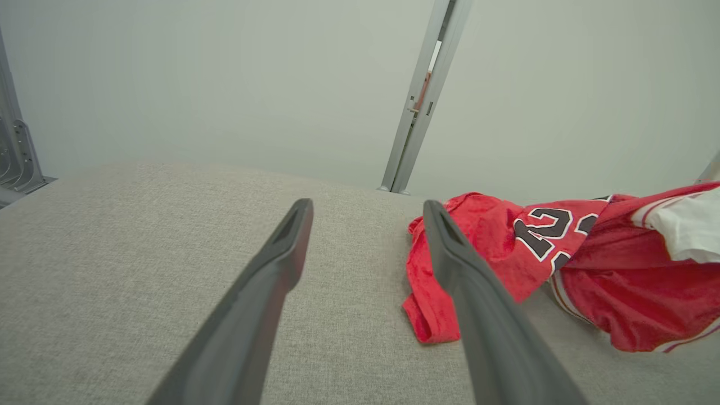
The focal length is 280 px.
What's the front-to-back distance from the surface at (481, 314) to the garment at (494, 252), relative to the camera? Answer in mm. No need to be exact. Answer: The gap is 205 mm.
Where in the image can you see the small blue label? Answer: I can't see the small blue label here.
